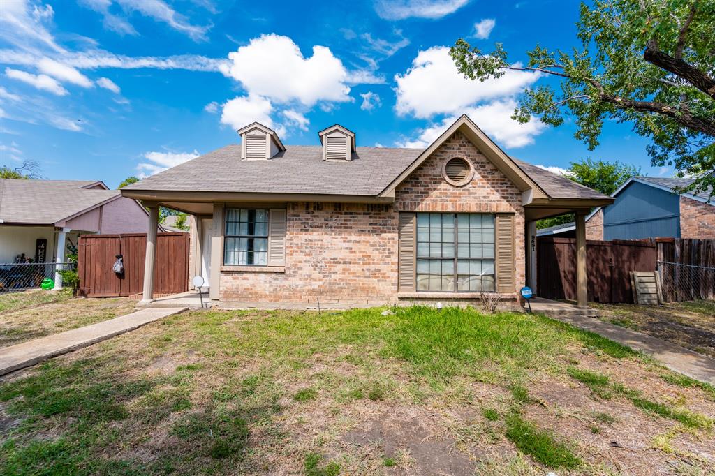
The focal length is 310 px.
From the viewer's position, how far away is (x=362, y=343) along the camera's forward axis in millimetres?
5758

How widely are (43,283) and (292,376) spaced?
14909mm

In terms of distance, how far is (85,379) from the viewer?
14.0ft

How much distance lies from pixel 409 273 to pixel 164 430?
20.9ft

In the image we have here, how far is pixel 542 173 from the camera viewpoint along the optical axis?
9930mm

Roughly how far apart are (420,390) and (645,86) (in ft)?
43.2

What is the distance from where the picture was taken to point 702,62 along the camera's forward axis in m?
8.88

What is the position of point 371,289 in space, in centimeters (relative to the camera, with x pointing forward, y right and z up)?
(843, 38, -140)

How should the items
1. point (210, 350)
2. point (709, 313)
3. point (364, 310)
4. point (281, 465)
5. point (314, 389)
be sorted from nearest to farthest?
point (281, 465) < point (314, 389) < point (210, 350) < point (364, 310) < point (709, 313)

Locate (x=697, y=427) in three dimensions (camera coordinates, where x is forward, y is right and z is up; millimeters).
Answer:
(3420, 3714, -2068)

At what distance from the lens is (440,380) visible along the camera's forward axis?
4324 millimetres

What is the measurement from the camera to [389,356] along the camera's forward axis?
5.16 metres

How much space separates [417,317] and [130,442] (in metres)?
5.46

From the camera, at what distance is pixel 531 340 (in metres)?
5.85

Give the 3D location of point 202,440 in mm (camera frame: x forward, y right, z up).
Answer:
(2996, -1485, -1932)

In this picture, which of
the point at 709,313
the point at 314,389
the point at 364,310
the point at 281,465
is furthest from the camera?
the point at 709,313

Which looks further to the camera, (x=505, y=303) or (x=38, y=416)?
(x=505, y=303)

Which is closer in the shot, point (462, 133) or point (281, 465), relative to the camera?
point (281, 465)

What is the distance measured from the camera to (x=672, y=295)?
11.2m

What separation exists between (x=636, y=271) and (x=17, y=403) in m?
15.8

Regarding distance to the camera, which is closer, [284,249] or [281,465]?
[281,465]

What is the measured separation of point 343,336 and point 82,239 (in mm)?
11470

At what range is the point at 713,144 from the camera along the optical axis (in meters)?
7.64
